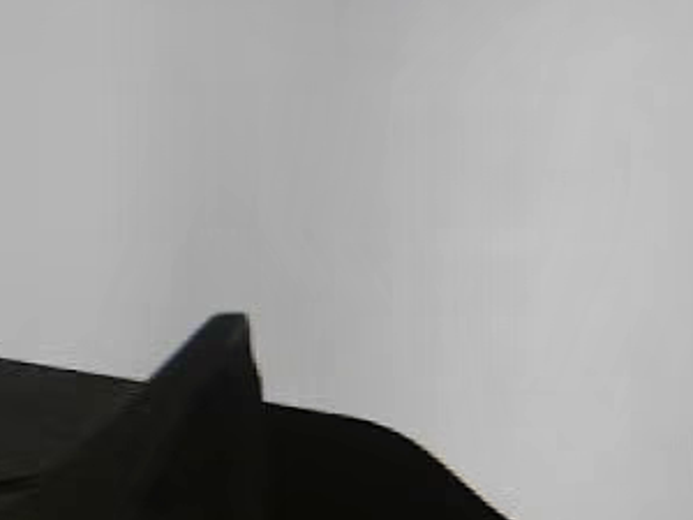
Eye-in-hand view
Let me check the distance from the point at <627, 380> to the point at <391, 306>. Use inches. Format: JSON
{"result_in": 2.8}
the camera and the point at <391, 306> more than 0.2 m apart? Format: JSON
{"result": true}
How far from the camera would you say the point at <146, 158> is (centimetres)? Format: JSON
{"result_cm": 36.1}
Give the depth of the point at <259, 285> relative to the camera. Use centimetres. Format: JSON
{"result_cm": 35.2}
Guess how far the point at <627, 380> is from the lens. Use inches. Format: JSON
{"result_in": 12.1}
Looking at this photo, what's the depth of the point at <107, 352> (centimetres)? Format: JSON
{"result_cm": 38.0}
